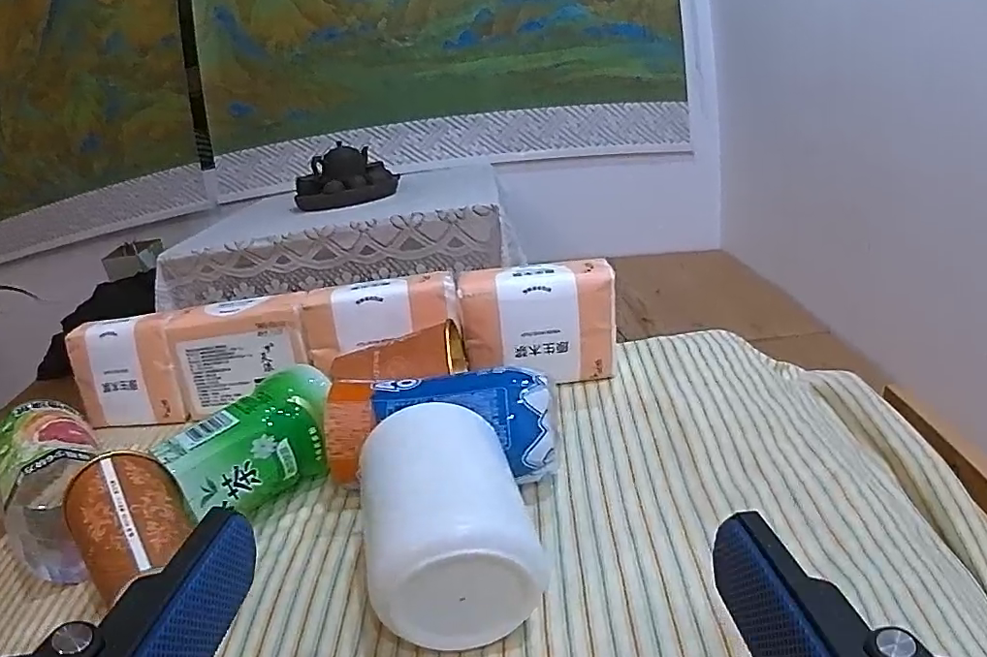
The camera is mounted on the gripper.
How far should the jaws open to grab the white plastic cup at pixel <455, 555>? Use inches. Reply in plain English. The width across the white plastic cup at pixel <455, 555> works out to 2.6 inches.
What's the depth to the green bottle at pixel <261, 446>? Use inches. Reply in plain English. The range from the camera to the green bottle at pixel <261, 446> is 12.5 inches.
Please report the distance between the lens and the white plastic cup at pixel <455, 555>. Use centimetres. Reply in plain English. Measured from the camera, the white plastic cup at pixel <455, 555> is 20.5 centimetres away.
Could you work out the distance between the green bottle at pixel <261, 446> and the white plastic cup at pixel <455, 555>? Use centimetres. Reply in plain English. The estimated distance from the white plastic cup at pixel <455, 555> to the green bottle at pixel <261, 446> is 16.2 centimetres.
